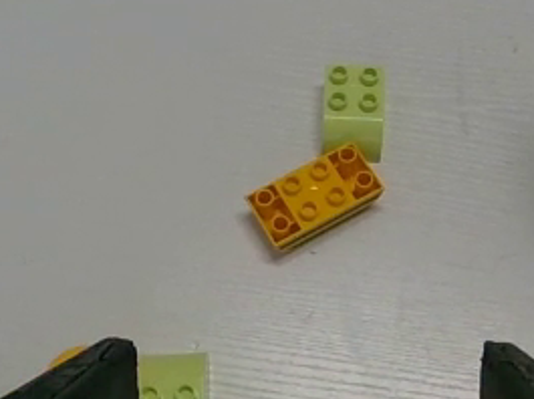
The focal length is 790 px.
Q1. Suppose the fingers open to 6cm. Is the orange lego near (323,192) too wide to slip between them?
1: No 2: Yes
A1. 1

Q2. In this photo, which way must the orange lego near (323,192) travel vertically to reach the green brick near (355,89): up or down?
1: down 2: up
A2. 2

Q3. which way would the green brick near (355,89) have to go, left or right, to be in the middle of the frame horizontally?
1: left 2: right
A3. 1

